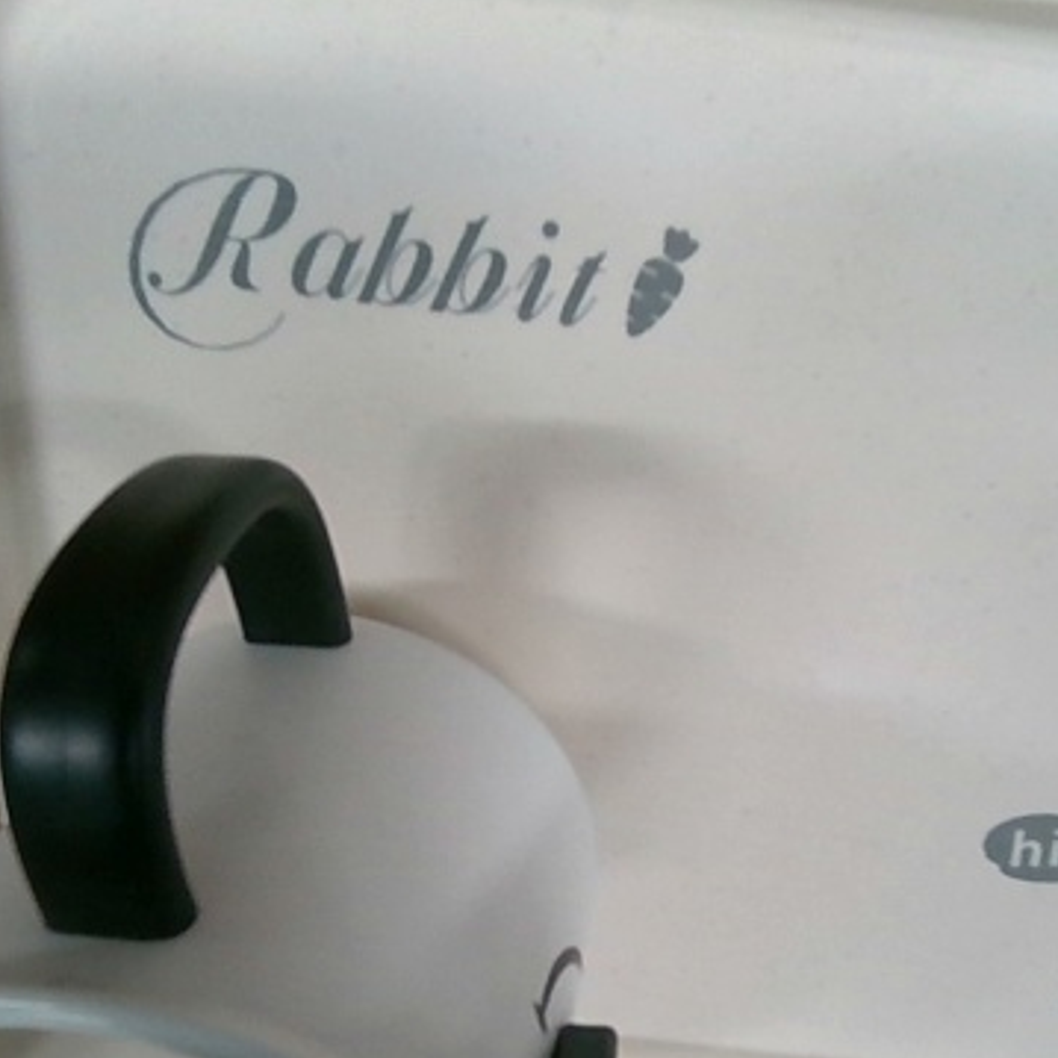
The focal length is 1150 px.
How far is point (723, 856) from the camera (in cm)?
22.5
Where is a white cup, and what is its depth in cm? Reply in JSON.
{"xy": [378, 817], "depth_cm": 14.1}
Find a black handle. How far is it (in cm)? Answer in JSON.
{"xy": [104, 620], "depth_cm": 10.6}
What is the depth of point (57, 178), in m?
0.170
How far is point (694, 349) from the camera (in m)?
0.179
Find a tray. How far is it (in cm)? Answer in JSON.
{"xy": [962, 419], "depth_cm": 18.2}
